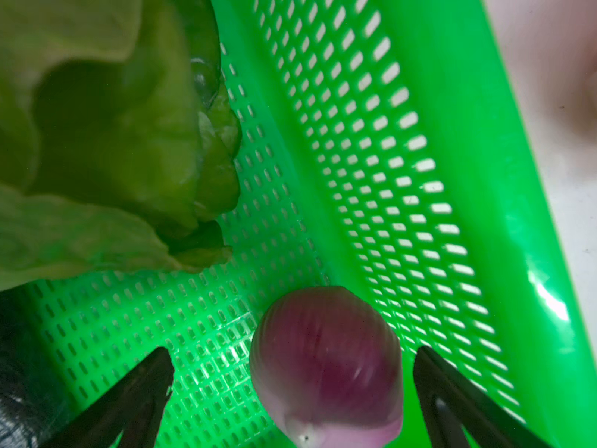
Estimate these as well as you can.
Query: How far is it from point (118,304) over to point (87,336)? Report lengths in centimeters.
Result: 2.3 centimeters
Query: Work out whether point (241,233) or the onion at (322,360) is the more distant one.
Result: point (241,233)
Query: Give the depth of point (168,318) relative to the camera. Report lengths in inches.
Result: 5.7 inches
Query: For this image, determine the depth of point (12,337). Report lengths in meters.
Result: 0.119 meters
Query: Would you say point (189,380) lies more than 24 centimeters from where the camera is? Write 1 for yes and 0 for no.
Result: 0
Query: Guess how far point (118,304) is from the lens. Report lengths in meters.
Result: 0.140 meters
